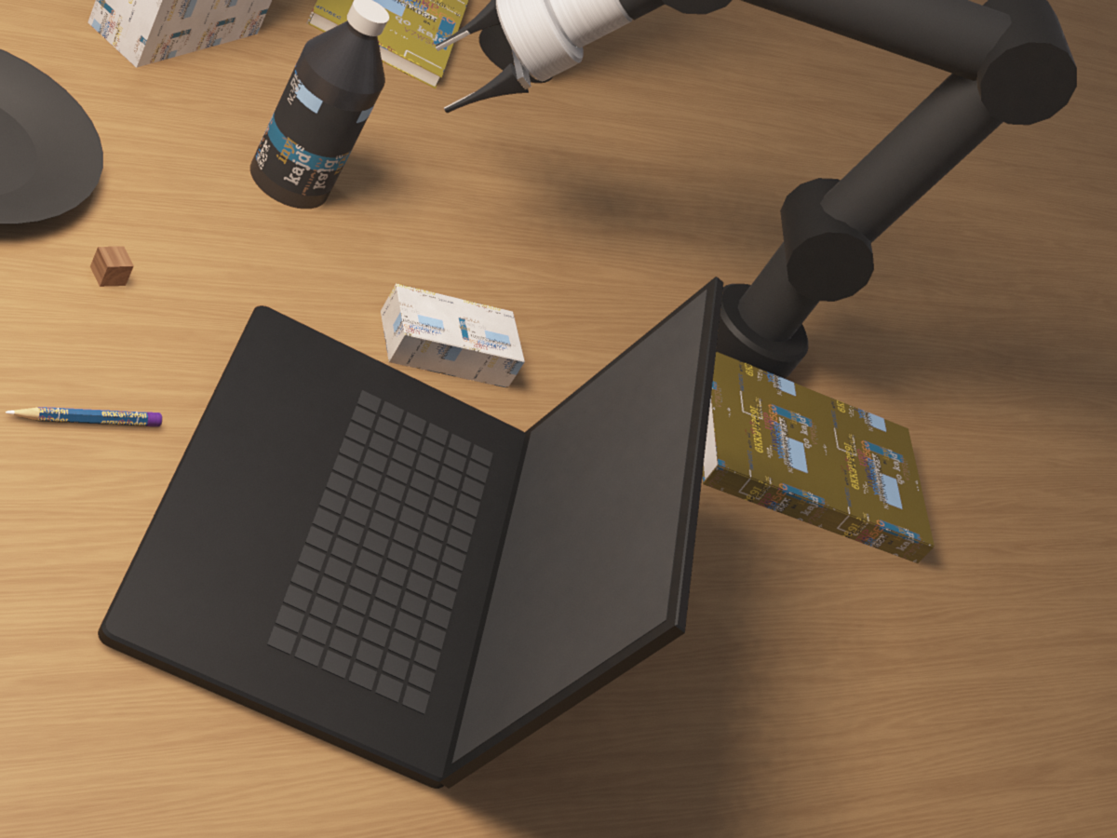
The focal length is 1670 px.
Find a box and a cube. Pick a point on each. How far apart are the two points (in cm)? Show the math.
Box: at (451, 336), depth ≈ 132.1 cm
Cube: at (112, 266), depth ≈ 121.2 cm
Gap in the image plane ≈ 24.4 cm
Depth gap = 132.1 − 121.2 = 10.9 cm
Total distance = √(gap in the image plane² + depth gap²) = √(24.4² + 10.9²) = 26.7 cm
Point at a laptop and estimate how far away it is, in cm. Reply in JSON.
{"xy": [423, 544], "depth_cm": 118.1}
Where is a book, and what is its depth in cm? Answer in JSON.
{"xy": [814, 460], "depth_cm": 145.5}
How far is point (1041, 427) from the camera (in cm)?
173.0
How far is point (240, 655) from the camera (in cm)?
104.4
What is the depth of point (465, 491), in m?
1.239
